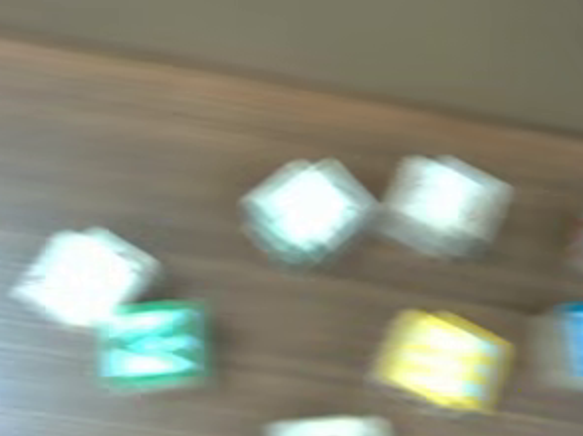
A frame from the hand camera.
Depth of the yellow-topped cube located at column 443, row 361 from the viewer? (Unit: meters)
Approximately 0.256 meters
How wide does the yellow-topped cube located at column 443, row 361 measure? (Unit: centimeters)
Approximately 3.6 centimeters
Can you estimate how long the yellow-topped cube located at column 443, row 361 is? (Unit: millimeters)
Approximately 55 millimeters
